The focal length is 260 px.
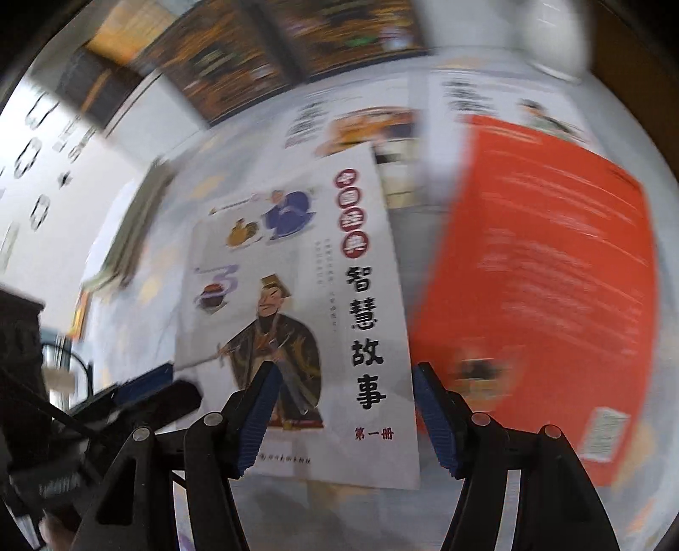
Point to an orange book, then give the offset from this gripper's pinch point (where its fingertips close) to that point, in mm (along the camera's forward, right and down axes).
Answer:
[542,276], offset (-23, 104, -49)

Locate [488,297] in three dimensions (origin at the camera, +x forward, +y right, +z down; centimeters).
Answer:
(11.7, 7.3, -0.1)

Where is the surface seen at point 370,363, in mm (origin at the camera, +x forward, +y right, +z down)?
(136, 15, 34)

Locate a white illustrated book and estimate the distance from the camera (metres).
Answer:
(296, 296), 0.166 metres

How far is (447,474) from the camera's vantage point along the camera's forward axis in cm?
10.3

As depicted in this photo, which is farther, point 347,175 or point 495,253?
point 347,175

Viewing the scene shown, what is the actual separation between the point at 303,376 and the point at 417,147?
17.5cm

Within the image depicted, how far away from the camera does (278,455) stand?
13.8 cm

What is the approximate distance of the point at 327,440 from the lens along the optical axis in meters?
0.131

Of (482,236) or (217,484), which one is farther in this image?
(482,236)

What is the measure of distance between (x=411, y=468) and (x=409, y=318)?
0.264ft

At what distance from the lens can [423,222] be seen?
147 mm

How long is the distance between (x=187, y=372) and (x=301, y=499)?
0.446ft

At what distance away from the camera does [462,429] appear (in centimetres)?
6.8

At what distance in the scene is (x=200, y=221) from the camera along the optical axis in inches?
9.69

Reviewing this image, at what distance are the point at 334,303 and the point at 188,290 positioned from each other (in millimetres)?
155

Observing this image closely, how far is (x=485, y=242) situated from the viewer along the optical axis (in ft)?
0.406

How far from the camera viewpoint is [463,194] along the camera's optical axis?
0.136 meters

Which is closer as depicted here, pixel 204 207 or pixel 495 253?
pixel 495 253
